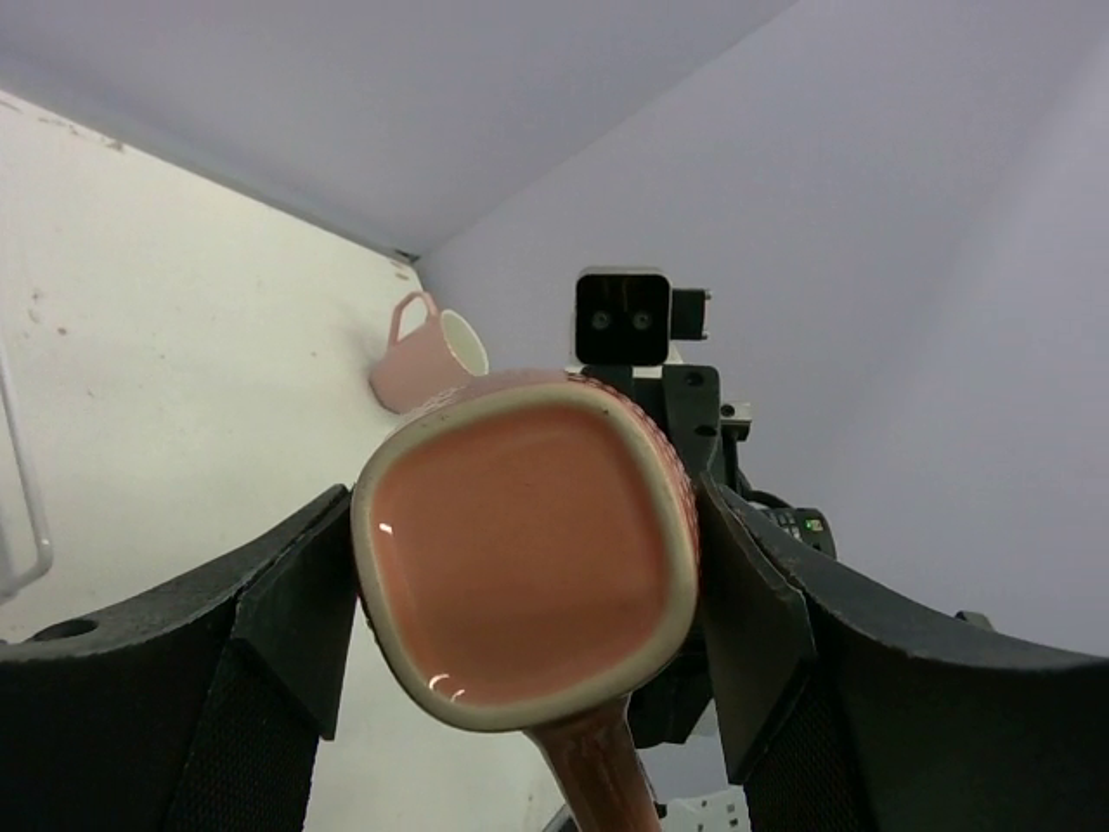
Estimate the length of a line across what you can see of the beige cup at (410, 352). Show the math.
Physical size ~ 11.9 cm
Endpoints: (371, 372), (468, 324)
Size in pixels = sqrt((468 - 371)**2 + (372 - 324)**2) = 108 px
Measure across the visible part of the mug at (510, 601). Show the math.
Physical size ~ 5.5 cm
Endpoints: (363, 601), (695, 601)
Size in pixels = 695 - 363 = 332 px
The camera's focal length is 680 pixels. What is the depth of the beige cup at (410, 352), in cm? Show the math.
Distance from the camera = focal length * physical size / size in pixels = 680 * 11.9 / 108 = 74.9 cm
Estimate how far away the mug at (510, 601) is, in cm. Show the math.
Distance from the camera = focal length * physical size / size in pixels = 680 * 5.5 / 332 = 11.3 cm
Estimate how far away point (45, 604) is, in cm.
36.6
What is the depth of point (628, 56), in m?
0.819
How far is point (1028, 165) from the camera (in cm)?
74.9
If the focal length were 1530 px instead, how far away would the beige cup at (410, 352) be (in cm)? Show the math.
Distance from the camera = focal length * physical size / size in pixels = 1530 * 11.9 / 108 = 168.6 cm
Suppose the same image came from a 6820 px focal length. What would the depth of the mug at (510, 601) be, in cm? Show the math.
Distance from the camera = focal length * physical size / size in pixels = 6820 * 5.5 / 332 = 113.0 cm
